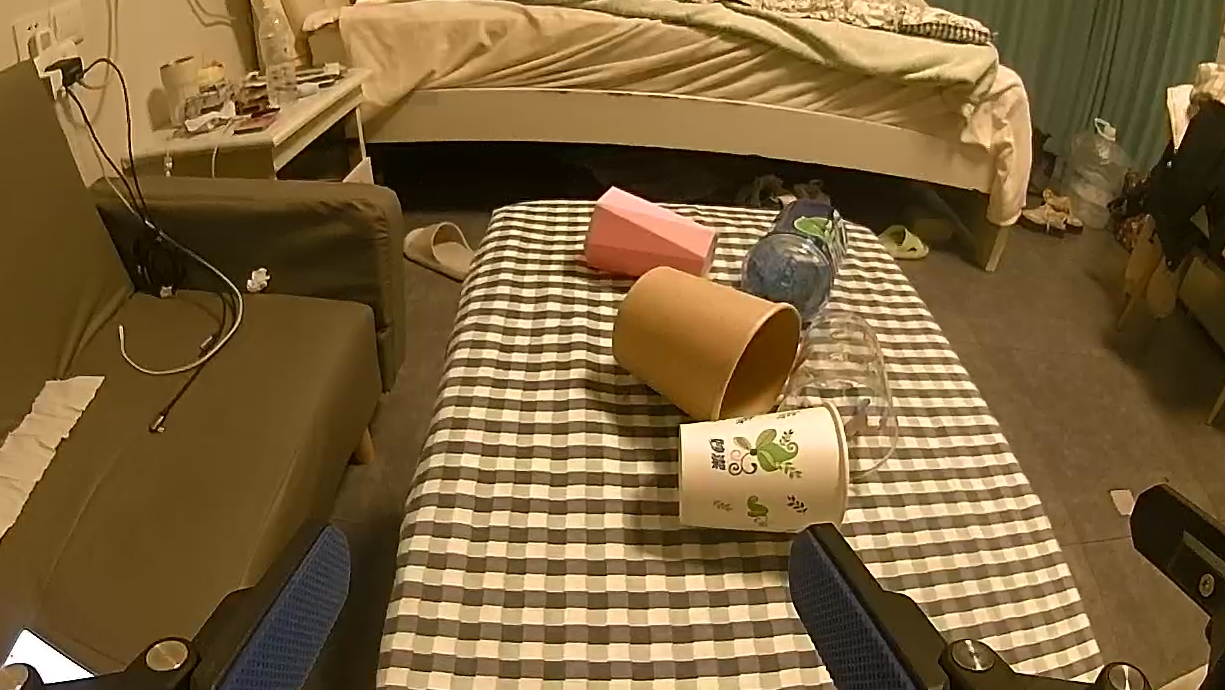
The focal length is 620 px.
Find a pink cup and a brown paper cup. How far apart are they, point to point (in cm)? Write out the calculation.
Pink cup: at (648, 246), depth ≈ 46.3 cm
Brown paper cup: at (706, 343), depth ≈ 32.5 cm
Offset across the image ≈ 8.0 cm
Depth offset = 46.3 − 32.5 = 13.8 cm
Distance = √(offset across the image² + depth offset²) = √(8.0² + 13.8²) = 16.0 cm
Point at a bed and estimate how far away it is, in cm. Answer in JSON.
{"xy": [671, 58], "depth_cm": 130.7}
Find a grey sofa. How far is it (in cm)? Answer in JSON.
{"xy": [216, 469], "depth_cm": 59.1}
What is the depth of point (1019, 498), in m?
0.32
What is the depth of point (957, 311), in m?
1.38
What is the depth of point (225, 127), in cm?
96.4
